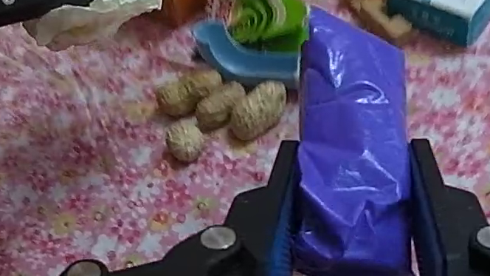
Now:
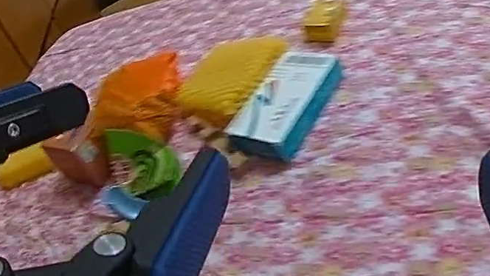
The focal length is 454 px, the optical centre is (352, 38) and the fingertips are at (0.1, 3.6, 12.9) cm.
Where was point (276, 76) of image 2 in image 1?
out of view
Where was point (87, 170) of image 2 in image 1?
out of view
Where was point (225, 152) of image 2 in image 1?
[380, 16]
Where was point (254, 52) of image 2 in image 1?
out of view
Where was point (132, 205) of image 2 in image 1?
[233, 54]
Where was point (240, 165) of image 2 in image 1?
[400, 35]
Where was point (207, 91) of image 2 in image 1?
out of view
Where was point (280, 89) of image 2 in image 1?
out of view
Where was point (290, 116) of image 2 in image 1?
out of view
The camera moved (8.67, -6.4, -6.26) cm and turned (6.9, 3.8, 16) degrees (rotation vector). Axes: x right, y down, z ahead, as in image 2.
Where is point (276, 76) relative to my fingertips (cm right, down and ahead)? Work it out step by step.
In image 1: out of view, so can't triangulate
Depth by eye ≈ 33.7 cm
Right of the camera = (x - centre x) × depth / focal length = (276 - 352) × 33.7 / 454 = -5.6 cm
Down from the camera = (y - centre y) × depth / focal length = (76 - 38) × 33.7 / 454 = 2.8 cm
From the fingertips = (right, down, depth) - fingertips = (-5.6, 2.8, 33.7) - (0.1, 3.6, 12.9) = (-5.7, -0.8, 20.8) cm
Between the fingers? no
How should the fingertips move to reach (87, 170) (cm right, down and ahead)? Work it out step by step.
In image 1: out of view, so can't triangulate
Depth by eye ≈ 29.4 cm
Right of the camera ≈ -20.3 cm
Down from the camera ≈ 10.0 cm
From the fingertips = (right, down, depth) - fingertips = (-20.3, 10.0, 29.4) - (0.1, 3.6, 12.9) = (-20.4, 6.4, 16.5) cm
Between the fingers? no
